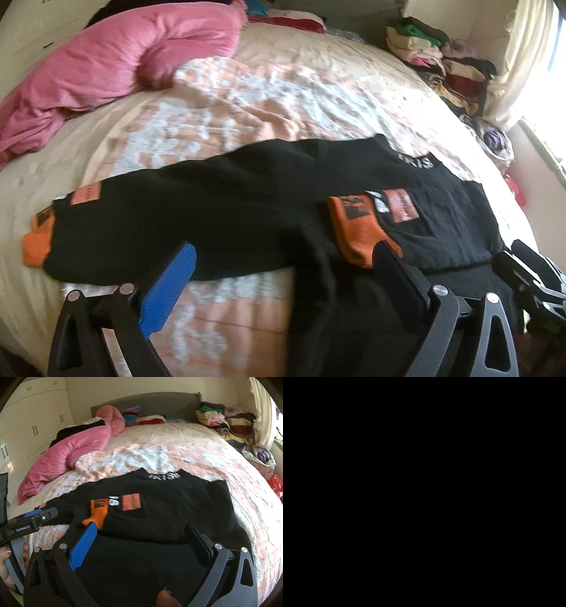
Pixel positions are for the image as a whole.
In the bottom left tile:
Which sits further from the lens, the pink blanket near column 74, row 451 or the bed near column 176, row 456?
the pink blanket
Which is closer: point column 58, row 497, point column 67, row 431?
point column 58, row 497
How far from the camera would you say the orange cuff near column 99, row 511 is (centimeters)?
23.6 cm
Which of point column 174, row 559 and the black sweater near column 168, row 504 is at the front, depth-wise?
point column 174, row 559
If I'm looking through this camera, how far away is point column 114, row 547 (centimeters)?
17.3 cm
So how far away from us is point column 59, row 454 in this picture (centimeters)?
47.8 cm
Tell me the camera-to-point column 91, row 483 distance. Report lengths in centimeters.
32.8 cm
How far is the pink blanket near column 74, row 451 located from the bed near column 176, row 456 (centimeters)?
57.6 cm
